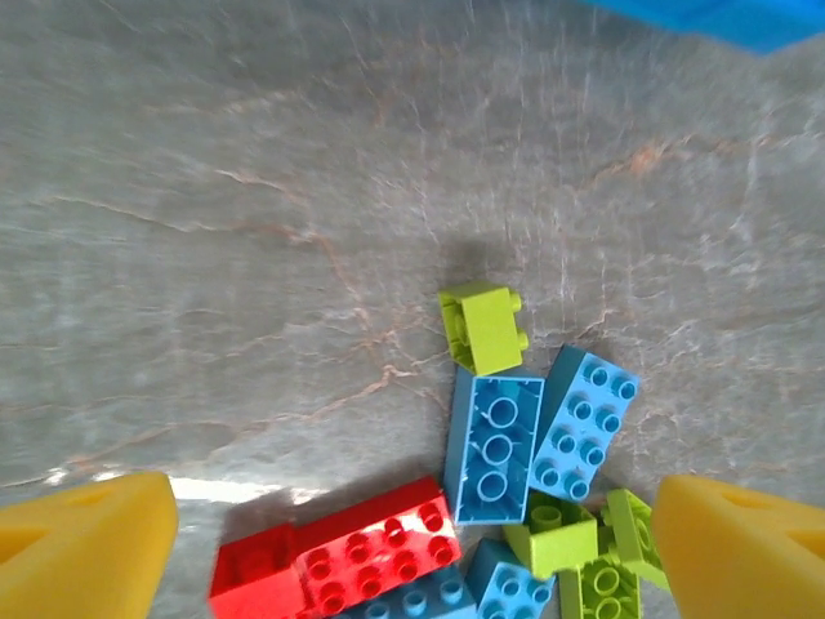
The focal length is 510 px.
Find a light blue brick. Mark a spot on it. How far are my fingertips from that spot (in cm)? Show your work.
Where the fingertips would meet: pixel (412, 498), depth ≈ 9.4 cm
Light blue brick: pixel (491, 441), depth ≈ 21.7 cm
Forward = object depth - fingertip depth = 21.7 - 9.4 = 12.3 cm
Right of the fingertips ≈ 3.6 cm
Down from the fingertips ≈ 2.1 cm
Total distance = sqrt(forward^2 + right^2 + down^2) = sqrt(12.3^2 + 3.6^2 + 2.1^2) = 13.0 cm
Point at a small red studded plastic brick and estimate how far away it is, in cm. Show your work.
Pixel: (374, 547)
Edges: (359, 504), (393, 587)
Span in the image = sqrt((393 - 359)^2 + (587 - 504)^2) = 90 px
Physical span ≈ 3.6 cm
Distance = focal length * physical span / span in the image = 510 * 3.6 / 90 = 20.4 cm
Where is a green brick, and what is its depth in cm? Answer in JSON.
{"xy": [485, 341], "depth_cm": 19.2}
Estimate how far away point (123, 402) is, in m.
0.194
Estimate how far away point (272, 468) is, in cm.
21.2
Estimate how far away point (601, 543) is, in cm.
23.1
